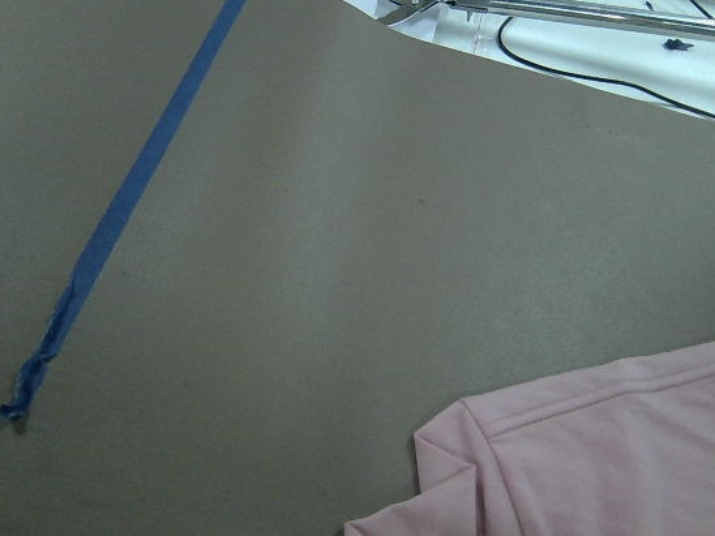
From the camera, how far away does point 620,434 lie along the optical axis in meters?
0.233

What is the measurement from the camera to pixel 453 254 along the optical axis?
10.49 inches

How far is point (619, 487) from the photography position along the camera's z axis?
0.727ft

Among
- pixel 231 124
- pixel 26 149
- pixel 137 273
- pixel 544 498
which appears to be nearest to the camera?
pixel 544 498

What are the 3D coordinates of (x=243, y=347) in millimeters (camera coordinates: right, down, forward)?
(-43, 30, 226)

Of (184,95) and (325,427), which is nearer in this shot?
(325,427)

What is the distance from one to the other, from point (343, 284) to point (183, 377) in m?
0.072

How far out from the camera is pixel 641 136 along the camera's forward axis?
0.332 meters

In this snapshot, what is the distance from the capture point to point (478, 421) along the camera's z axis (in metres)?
0.226

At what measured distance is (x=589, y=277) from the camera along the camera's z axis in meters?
0.273

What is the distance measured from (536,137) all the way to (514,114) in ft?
0.061

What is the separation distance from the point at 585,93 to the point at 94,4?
271 mm

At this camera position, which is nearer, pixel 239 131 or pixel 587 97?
pixel 239 131

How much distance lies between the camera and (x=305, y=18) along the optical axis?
33.7 cm

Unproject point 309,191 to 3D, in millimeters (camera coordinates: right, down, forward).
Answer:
(-21, -35, 272)

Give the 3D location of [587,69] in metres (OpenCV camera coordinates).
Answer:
(0.205, -0.177, 0.540)

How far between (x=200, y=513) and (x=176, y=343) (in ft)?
0.198

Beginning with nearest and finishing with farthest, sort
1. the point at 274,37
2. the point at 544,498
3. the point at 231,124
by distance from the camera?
the point at 544,498
the point at 231,124
the point at 274,37

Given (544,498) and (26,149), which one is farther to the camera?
(26,149)

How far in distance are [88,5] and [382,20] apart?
24.9 cm

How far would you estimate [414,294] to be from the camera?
252mm

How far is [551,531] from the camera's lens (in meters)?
0.209

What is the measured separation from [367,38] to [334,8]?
0.096 feet
